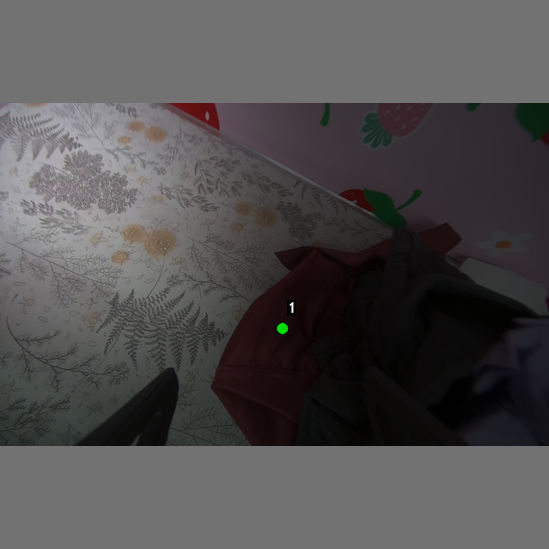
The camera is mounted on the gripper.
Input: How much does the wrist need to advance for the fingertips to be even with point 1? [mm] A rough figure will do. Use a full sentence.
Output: The approach depth from the fingertips to point 1 is about 108 mm.
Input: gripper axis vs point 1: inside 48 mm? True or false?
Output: false
